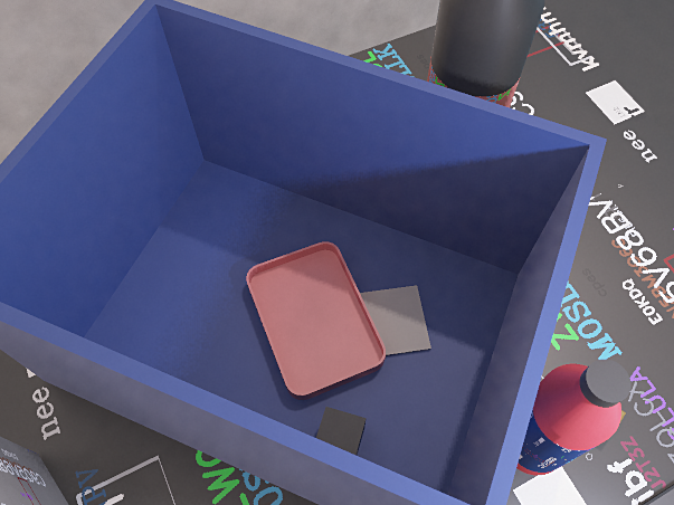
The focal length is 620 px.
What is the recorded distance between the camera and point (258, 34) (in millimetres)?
518

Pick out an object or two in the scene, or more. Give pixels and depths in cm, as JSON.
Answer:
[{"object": "block", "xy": [341, 429], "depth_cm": 53.7}, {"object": "tray", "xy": [315, 320], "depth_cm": 61.9}, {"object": "bottle", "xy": [572, 413], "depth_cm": 43.1}, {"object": "tile", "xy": [398, 320], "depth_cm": 62.1}]

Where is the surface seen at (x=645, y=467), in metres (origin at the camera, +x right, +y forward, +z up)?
(0.284, 0.557, -0.198)

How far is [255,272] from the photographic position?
64.0 cm

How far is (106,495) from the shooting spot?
551 mm

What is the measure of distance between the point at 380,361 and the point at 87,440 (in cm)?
27.7

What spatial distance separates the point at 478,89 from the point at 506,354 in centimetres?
24.2

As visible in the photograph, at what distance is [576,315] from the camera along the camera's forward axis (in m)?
0.63

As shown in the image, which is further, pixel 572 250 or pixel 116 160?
pixel 116 160

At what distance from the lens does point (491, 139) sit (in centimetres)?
50.0

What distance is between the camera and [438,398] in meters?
0.59

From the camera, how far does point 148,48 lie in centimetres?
54.9

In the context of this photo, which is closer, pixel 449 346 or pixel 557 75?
pixel 449 346

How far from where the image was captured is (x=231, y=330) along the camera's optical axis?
62.2 centimetres

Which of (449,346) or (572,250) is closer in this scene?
(572,250)

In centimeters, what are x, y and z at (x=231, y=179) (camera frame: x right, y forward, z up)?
(-12.0, 71.2, 8.4)

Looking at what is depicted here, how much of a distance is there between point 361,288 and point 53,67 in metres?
0.58

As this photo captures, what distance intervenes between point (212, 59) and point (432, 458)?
1.358 feet
